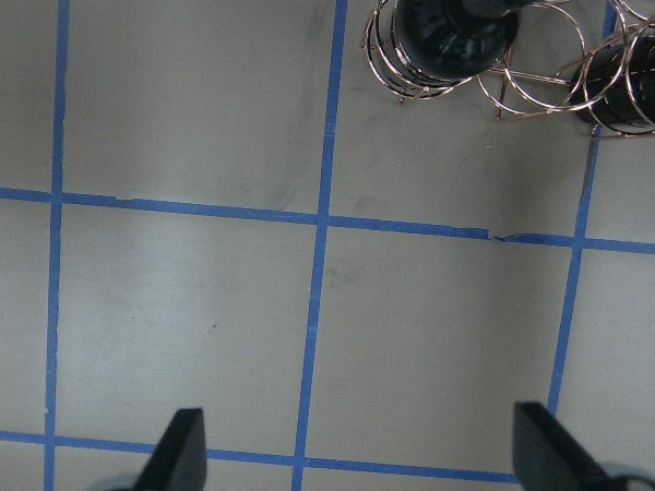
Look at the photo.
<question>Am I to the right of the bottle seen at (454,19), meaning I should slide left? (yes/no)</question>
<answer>no</answer>
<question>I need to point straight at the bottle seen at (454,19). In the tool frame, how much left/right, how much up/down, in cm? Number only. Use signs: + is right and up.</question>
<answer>(6.0, 15.9)</answer>
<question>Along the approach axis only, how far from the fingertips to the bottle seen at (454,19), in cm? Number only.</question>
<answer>12.1</answer>
